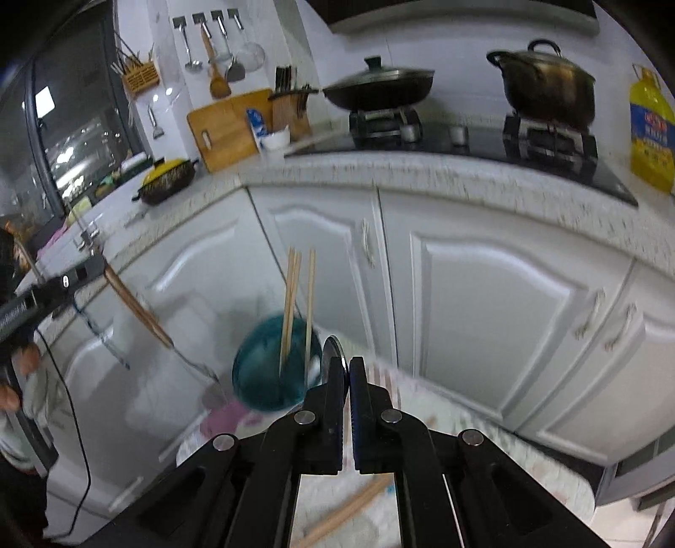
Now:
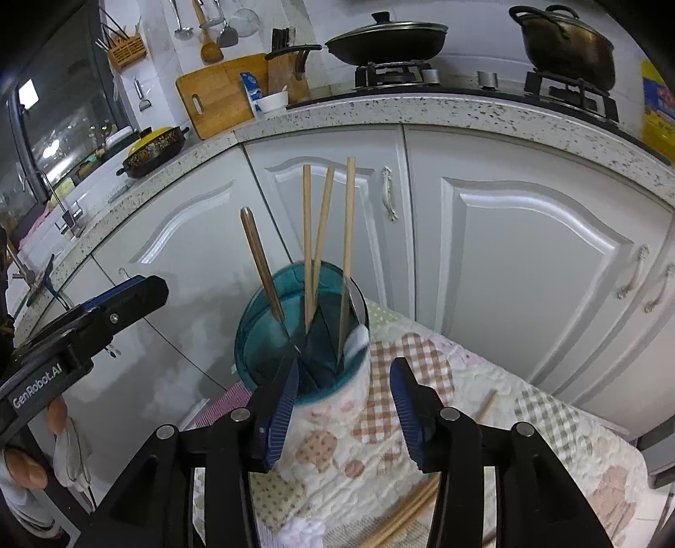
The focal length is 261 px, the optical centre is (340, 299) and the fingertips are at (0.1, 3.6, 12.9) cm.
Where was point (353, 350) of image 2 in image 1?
[312, 377]
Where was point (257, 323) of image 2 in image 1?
[251, 354]
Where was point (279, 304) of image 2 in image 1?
[269, 340]
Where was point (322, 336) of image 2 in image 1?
[297, 366]
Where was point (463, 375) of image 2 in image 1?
[409, 402]
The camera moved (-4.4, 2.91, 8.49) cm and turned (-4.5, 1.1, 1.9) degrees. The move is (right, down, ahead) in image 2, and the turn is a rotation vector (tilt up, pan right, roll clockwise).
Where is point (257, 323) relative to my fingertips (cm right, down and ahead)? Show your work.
Same point in image 1: (251, 354)
Lens distortion: too large to triangulate
Depth: about 23.9 cm
Right of the camera: about -7.9 cm
Down from the camera: about 2.4 cm
Offset = (right, down, depth) - fingertips = (-7.9, 2.4, 23.9) - (0.1, 3.6, 12.9) = (-8.0, -1.2, 11.0) cm
Is that point where the fingertips would close? no
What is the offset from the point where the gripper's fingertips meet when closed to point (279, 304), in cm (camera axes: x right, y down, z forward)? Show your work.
Same point in image 1: (269, 340)
Lens distortion: too large to triangulate
Depth: about 24.6 cm
Right of the camera = (x - centre x) * depth / focal length = (279 - 340) * 24.6 / 261 = -5.7 cm
Down from the camera = (y - centre y) * depth / focal length = (304 - 299) * 24.6 / 261 = 0.5 cm
Offset = (right, down, depth) - fingertips = (-5.7, 0.5, 24.6) - (0.1, 3.6, 12.9) = (-5.8, -3.1, 11.7) cm
Is that point where the fingertips would close? no
